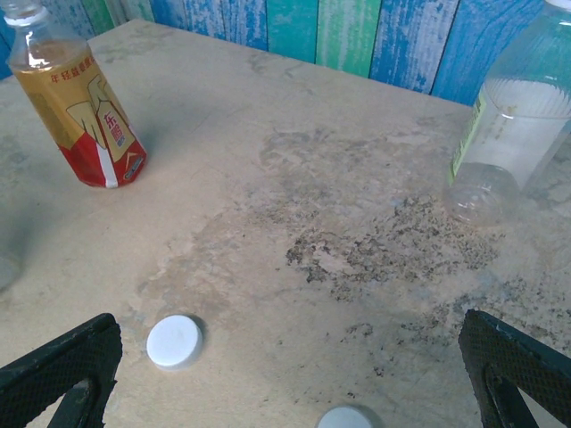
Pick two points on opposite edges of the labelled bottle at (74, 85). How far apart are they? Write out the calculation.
True size ~ 6.6 cm
Edge pixels: (36, 109), (100, 70)
Apparent size = sqrt((100 - 36)**2 + (109 - 70)**2) = 75 px
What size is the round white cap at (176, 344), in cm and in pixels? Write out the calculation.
True size ~ 4.0 cm
Edge pixels: (156, 325), (193, 361)
Apparent size = sqrt((193 - 156)**2 + (361 - 325)**2) = 52 px
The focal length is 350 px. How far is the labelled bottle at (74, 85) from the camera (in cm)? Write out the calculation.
Distance = focal length * true size / apparent size = 350 * 6.6 / 75 = 30.8 cm
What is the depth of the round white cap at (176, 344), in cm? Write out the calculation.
Distance = focal length * true size / apparent size = 350 * 4.0 / 52 = 26.9 cm
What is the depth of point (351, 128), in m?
0.436
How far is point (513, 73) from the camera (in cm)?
23.8
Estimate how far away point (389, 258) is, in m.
0.312
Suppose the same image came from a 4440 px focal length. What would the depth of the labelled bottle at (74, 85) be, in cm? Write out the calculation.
Distance = focal length * true size / apparent size = 4440 * 6.6 / 75 = 390.7 cm
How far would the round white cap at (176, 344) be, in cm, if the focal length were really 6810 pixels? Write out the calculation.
Distance = focal length * true size / apparent size = 6810 * 4.0 / 52 = 523.8 cm
